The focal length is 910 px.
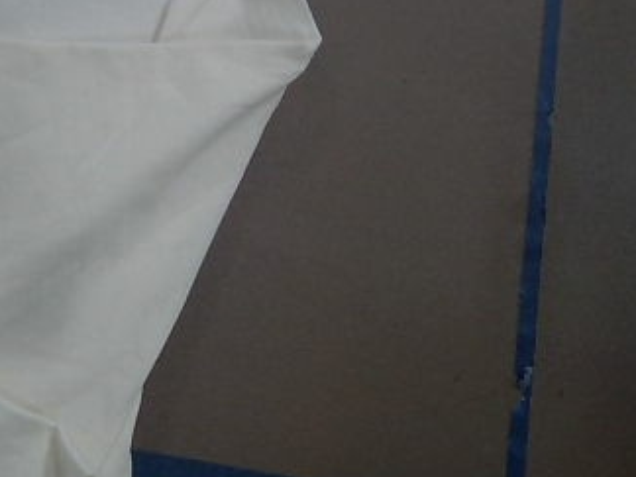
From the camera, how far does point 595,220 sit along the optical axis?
415 millimetres

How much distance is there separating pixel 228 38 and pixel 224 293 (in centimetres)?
9.1

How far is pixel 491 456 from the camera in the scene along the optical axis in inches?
14.16

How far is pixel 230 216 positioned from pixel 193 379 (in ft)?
0.19

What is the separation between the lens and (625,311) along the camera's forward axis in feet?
1.36

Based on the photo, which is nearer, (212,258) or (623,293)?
(212,258)

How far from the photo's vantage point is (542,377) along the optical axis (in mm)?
381

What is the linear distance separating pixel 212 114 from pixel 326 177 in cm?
5.0

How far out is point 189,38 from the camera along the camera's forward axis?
0.31 meters

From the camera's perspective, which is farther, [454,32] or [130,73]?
[454,32]

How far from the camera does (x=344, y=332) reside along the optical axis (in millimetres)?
330

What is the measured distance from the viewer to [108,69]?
0.963 feet

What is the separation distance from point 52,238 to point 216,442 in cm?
8.5

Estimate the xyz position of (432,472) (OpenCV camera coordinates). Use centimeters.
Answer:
(4.1, 8.5, 34.2)

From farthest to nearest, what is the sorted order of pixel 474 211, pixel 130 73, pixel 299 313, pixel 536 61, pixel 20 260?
pixel 536 61 → pixel 474 211 → pixel 299 313 → pixel 130 73 → pixel 20 260

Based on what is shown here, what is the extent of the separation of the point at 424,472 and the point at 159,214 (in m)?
0.14

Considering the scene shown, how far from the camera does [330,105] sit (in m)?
0.34

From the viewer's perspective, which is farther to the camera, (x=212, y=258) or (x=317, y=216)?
(x=317, y=216)

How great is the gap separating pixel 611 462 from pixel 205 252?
20.3 cm

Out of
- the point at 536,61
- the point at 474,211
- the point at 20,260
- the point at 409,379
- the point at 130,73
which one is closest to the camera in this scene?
the point at 20,260

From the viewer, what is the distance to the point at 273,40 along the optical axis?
1.091 feet

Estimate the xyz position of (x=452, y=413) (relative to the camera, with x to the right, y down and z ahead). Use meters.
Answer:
(0.050, 0.065, 0.352)

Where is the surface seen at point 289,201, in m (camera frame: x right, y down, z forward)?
(-0.010, -0.013, 0.326)
